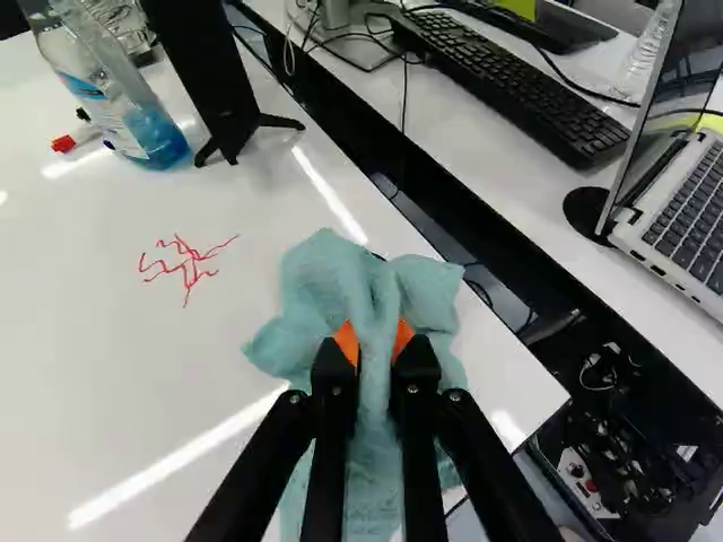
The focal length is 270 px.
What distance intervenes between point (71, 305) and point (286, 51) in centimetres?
55.7

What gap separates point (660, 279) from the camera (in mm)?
269

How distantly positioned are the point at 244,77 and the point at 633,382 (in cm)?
111.2

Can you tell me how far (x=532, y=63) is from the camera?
46.1cm

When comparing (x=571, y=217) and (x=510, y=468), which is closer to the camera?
(x=510, y=468)

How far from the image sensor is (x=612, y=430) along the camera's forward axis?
704mm

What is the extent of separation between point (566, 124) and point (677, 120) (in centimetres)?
10.8

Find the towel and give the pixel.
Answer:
(321, 277)

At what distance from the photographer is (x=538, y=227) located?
0.985ft

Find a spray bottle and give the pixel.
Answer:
(147, 123)

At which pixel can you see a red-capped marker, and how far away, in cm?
(69,140), 36.5 cm

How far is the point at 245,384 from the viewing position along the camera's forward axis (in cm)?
22.9

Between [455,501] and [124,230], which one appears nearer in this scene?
[455,501]

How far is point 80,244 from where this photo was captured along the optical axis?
29.6 cm

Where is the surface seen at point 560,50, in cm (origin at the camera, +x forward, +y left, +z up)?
(47.4, -34.0, 41.8)

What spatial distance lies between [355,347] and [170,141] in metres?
0.374

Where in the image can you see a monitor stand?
(232, 114)

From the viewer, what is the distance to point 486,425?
0.360 ft

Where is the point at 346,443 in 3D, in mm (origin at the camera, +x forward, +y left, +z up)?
(108, 10, -65)

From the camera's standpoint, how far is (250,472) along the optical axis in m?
0.093

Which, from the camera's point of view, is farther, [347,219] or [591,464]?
[591,464]
